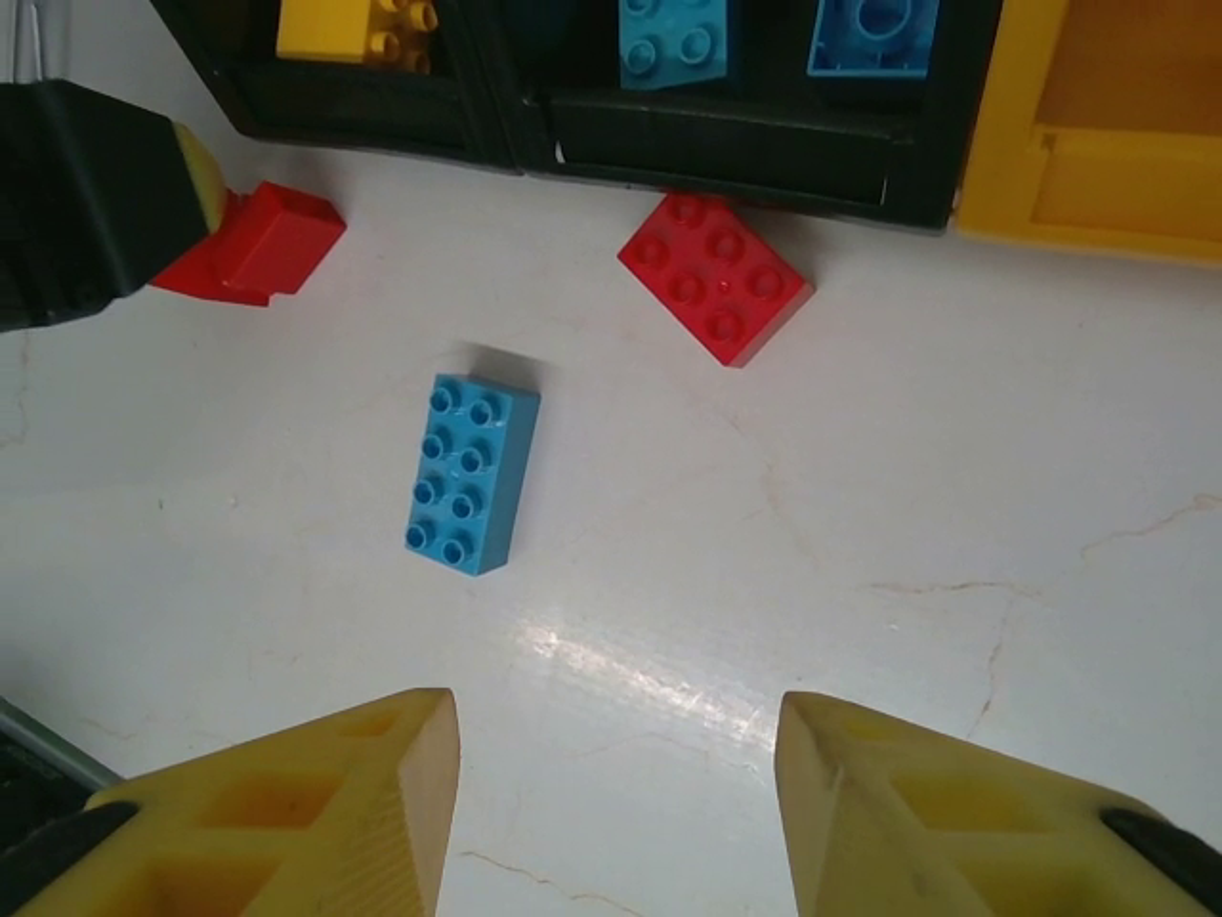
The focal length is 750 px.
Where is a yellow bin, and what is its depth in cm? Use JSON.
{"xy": [1108, 182], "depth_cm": 15.2}
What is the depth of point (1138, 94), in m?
0.18
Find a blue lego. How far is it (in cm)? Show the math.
Position in the image: (472, 472)
Edges: (451, 567), (489, 380)
Apparent size = √((489 − 451)² + (567 − 380)²) = 191 px
Actual size ≈ 6.5 cm
Distance = focal length × actual size / apparent size = 750 × 6.5 / 191 = 25.5 cm
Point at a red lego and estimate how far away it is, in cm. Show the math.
Position in the image: (715, 279)
Edges: (651, 212), (774, 331)
Apparent size = √((774 − 651)² + (331 − 212)²) = 171 px
Actual size ≈ 5.0 cm
Distance = focal length × actual size / apparent size = 750 × 5.0 / 171 = 21.9 cm
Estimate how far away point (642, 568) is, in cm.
24.9
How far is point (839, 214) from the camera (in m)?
0.19
